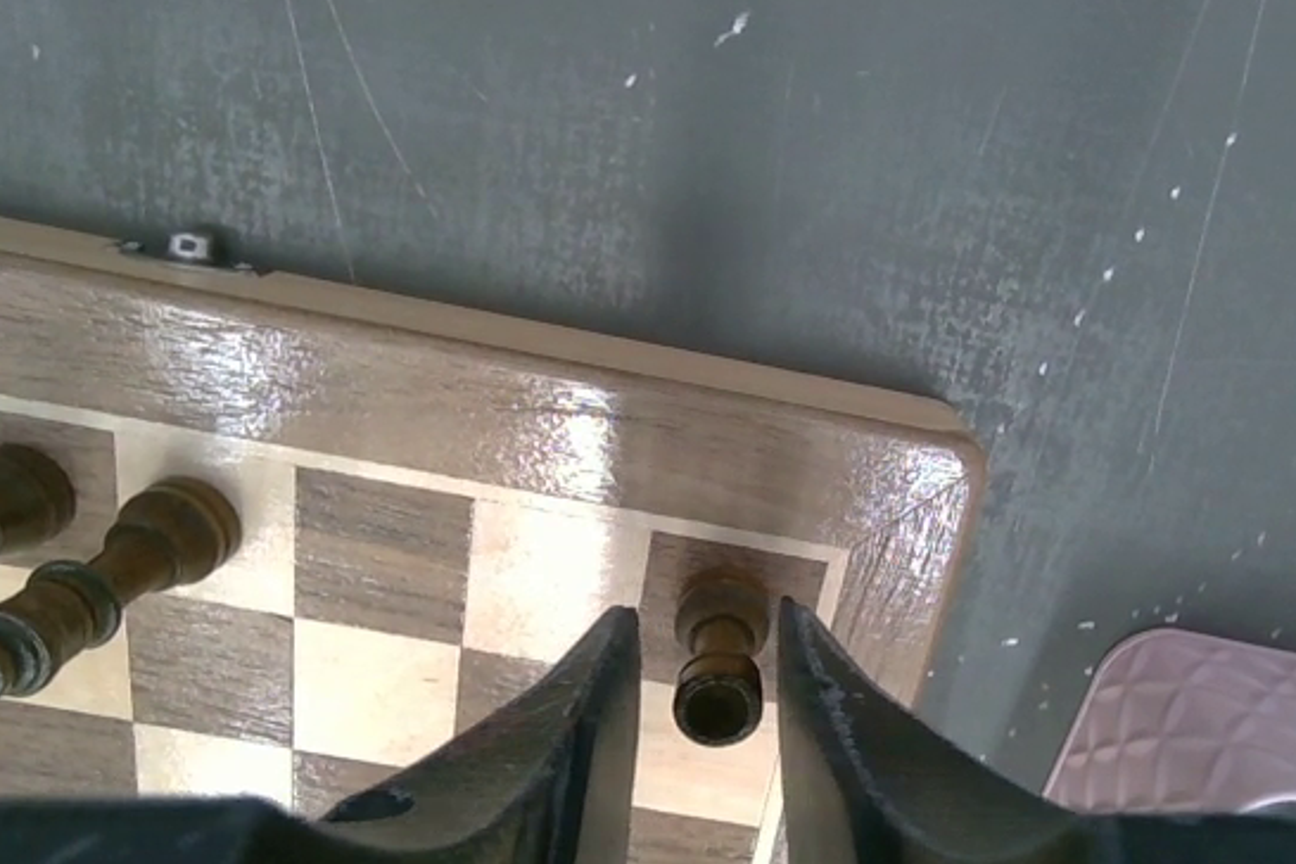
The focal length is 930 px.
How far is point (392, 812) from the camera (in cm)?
7.0
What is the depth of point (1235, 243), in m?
0.16
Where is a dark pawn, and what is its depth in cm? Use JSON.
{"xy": [24, 494], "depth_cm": 15.0}
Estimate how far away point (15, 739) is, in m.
0.18
